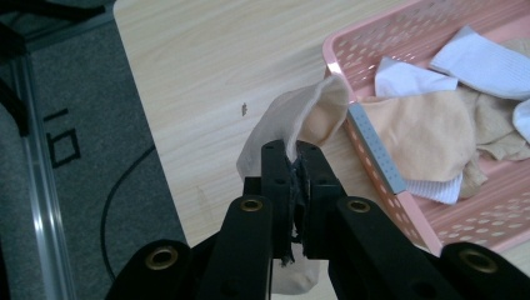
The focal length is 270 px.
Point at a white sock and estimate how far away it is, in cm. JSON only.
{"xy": [404, 80], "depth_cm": 29.5}
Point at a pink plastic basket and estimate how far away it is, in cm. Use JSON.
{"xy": [405, 34], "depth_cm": 28.8}
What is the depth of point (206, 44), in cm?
33.9
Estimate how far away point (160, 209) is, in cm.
93.0
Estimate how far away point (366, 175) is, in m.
0.293
